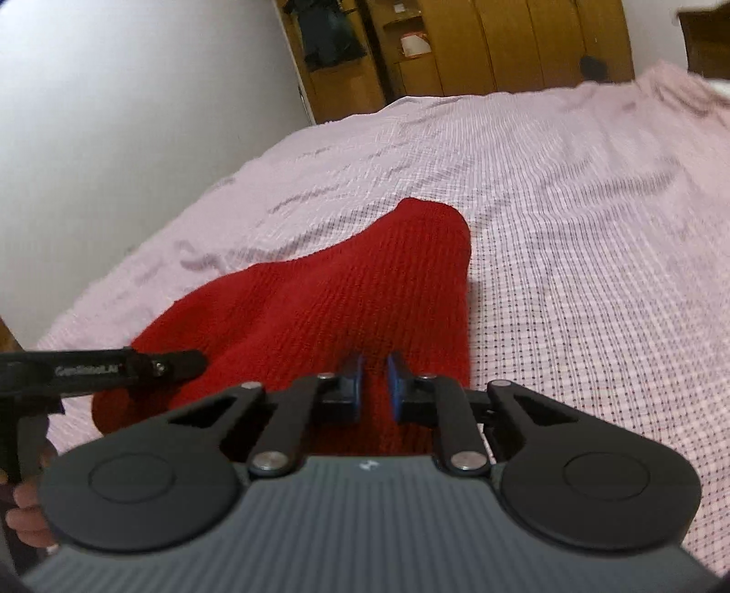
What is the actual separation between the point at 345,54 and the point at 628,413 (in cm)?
332.8

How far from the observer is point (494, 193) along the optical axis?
0.441m

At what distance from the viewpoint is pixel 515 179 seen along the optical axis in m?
0.457

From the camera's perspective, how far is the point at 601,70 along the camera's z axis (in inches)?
69.58

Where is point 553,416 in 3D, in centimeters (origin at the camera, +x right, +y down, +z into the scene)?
(4.7, 3.4, 7.3)

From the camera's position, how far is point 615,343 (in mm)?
208

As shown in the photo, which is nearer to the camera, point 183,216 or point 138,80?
point 183,216

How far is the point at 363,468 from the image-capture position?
0.183ft

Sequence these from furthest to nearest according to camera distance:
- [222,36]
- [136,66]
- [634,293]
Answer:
[222,36], [136,66], [634,293]

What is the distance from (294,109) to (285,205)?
307.1 centimetres

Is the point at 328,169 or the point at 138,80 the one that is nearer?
the point at 328,169

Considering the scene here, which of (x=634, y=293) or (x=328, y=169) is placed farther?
(x=328, y=169)

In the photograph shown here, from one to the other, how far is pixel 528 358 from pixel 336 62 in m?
3.292

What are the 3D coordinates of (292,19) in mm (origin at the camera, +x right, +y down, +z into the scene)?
(-834, -2816, 2737)

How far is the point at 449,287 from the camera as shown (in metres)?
0.198

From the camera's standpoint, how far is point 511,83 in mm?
2148

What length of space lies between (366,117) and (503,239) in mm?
1162

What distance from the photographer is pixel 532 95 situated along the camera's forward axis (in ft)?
3.463

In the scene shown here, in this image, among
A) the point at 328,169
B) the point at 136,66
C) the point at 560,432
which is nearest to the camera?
the point at 560,432

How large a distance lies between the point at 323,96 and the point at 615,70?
2838 mm

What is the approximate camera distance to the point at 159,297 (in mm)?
458

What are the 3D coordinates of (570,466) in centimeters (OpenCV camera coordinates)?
(3.8, 3.5, 5.0)

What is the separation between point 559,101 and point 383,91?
7.802ft
